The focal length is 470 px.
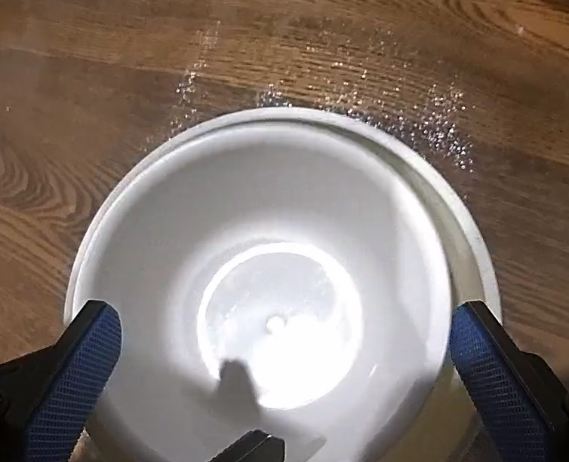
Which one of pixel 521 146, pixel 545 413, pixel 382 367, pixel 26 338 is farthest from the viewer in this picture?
pixel 26 338

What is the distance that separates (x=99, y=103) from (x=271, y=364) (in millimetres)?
178

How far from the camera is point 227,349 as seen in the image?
161mm

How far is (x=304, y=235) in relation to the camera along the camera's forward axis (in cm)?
15.8

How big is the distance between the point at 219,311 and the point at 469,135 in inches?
5.02

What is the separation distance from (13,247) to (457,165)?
0.236 metres

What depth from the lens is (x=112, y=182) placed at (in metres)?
0.227

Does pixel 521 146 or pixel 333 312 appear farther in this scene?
pixel 521 146

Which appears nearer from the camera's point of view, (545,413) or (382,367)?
(545,413)

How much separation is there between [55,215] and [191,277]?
0.382 ft

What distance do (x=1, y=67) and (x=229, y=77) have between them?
0.635ft

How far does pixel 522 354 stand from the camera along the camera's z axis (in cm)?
8.7

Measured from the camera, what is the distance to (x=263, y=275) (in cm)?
16.3

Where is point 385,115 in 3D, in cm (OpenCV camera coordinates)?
(4.5, -5.1, 20.0)

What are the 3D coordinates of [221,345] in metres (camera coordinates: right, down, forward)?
(-0.022, 0.041, 0.162)

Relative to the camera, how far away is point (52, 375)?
8.1 cm

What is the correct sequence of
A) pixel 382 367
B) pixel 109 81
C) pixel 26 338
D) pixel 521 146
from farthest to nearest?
pixel 109 81
pixel 26 338
pixel 521 146
pixel 382 367

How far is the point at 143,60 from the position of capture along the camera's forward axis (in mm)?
243

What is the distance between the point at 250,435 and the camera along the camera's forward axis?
10.3 centimetres

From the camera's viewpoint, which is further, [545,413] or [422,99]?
[422,99]

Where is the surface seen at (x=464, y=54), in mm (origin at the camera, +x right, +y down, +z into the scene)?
(86, -82, 198)

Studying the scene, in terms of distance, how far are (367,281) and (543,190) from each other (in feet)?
0.305

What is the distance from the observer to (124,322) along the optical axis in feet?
0.479
